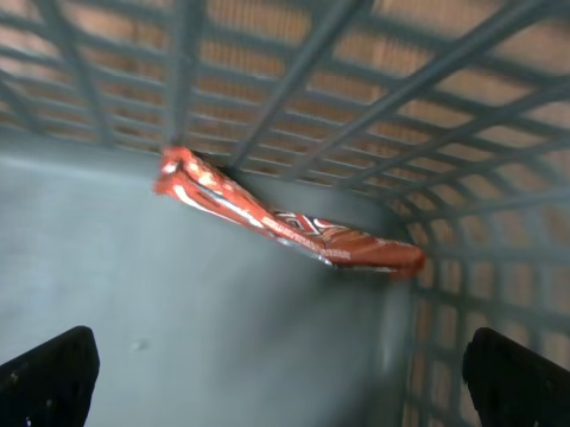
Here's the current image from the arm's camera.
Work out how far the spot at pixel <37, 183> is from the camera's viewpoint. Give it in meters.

I'd estimate 0.220 meters.

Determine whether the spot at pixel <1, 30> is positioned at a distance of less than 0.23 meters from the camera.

yes

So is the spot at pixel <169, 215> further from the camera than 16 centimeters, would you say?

yes

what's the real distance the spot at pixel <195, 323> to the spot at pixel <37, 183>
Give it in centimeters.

Roughly 12.5 centimeters.

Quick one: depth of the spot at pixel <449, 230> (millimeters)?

Approximately 243 millimeters.

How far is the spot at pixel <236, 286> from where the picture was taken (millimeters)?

Approximately 250 millimeters.

